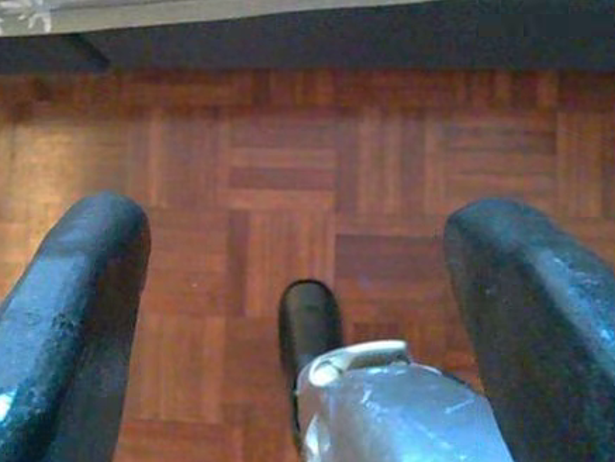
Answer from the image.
Q: How much distance separates the camera from point (407, 140)?
A: 672 millimeters
Q: Range to point (207, 390)?
A: 678 millimeters
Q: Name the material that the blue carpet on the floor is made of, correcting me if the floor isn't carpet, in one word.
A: Wood
Q: Find the distance between the parquet floor at (227, 168) and the camera.
A: 672 millimeters
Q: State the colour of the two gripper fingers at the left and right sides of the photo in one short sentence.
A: The gripper fingers are black.
Q: How far would I have to move to get from point (161, 328) to the parquet floor at (227, 168) in a straight line?
A: 210 millimeters
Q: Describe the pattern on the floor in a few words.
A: Parquet squares of alternating strips
